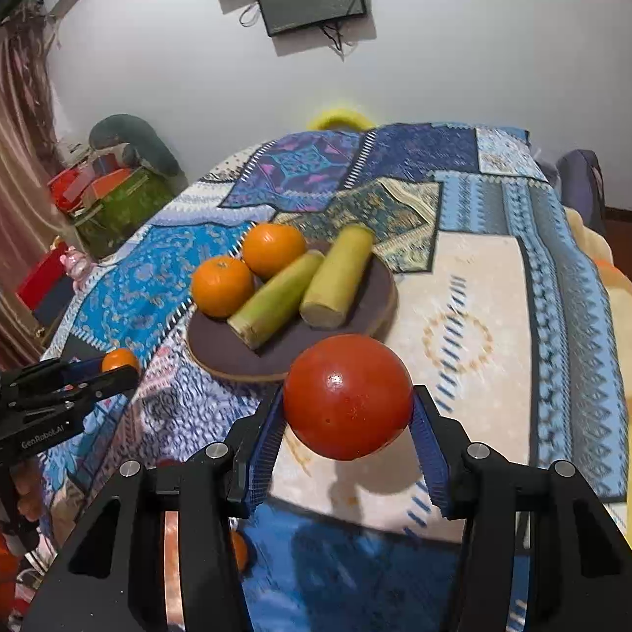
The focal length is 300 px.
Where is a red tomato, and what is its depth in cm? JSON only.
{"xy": [349, 389], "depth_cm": 9.8}
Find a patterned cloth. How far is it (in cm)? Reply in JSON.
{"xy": [498, 292], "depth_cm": 23.8}
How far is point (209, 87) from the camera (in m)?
0.983
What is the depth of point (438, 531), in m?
0.141
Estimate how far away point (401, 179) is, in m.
0.391
